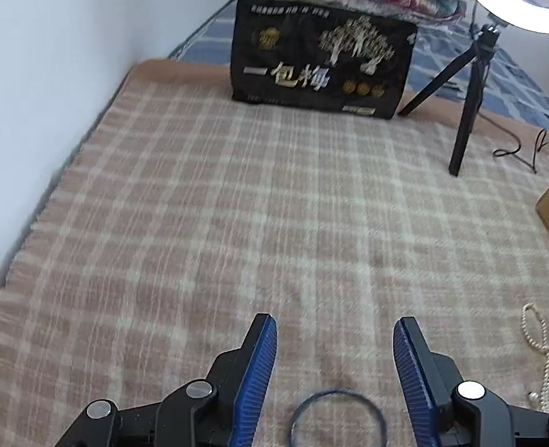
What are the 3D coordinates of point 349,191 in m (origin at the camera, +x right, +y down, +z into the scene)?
(0.078, -0.034, 0.354)

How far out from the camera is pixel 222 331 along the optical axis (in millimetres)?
247

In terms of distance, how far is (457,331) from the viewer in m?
0.25

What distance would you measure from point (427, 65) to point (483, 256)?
0.58m

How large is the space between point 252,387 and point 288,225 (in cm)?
23.6

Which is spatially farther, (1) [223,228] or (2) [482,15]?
(2) [482,15]

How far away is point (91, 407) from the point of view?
71 millimetres

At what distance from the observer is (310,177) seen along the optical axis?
0.36m

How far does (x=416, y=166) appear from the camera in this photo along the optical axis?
39.8 cm

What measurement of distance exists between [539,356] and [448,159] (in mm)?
280

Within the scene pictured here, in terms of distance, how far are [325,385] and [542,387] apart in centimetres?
20.5

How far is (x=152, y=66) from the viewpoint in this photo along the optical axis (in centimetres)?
48.5

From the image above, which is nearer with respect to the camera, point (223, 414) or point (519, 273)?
point (223, 414)

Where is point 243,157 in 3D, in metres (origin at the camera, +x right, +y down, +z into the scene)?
(-0.035, -0.073, 0.376)

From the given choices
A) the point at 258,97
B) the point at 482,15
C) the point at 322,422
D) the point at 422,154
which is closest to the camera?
the point at 322,422

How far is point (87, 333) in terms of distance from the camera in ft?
0.77

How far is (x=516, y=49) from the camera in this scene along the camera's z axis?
1.27m

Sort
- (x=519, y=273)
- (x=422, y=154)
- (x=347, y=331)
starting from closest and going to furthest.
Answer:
(x=347, y=331) < (x=519, y=273) < (x=422, y=154)

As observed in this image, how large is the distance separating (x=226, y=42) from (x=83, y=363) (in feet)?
2.16

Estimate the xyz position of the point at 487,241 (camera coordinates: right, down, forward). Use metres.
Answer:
(0.230, 0.019, 0.322)

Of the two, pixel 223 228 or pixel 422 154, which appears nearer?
pixel 223 228

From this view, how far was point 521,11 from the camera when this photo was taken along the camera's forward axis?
26.6 centimetres

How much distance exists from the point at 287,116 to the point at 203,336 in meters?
0.30
